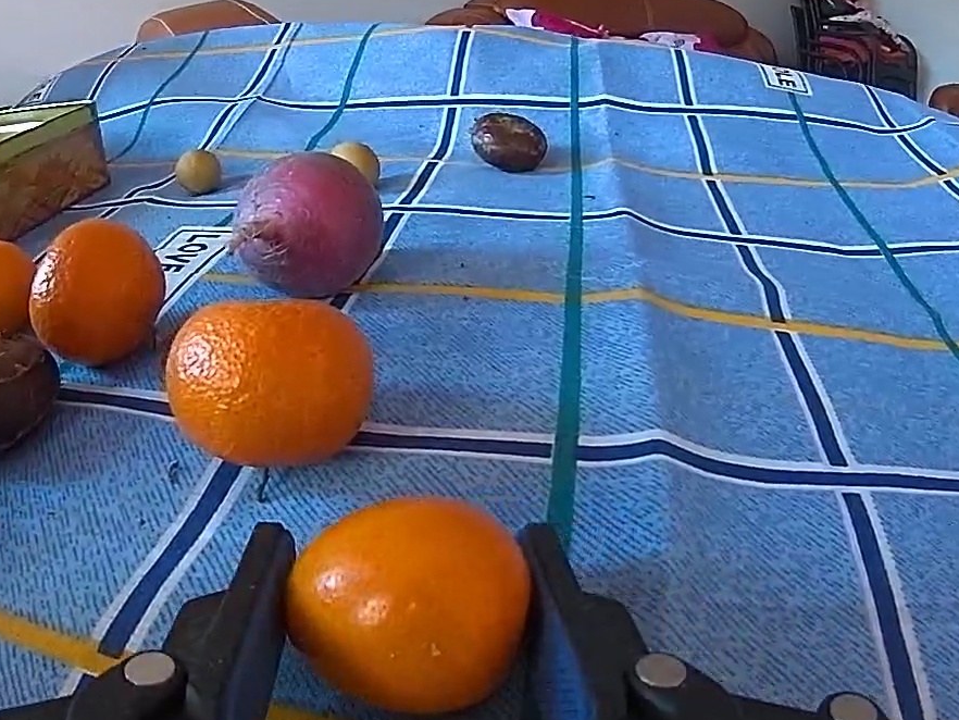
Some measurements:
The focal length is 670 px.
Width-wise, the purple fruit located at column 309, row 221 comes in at 4.8 cm.
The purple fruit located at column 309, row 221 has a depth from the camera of 20.3 cm.
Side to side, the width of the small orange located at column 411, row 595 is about 3.6 cm.
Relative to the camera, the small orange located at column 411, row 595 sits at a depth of 9.0 cm.
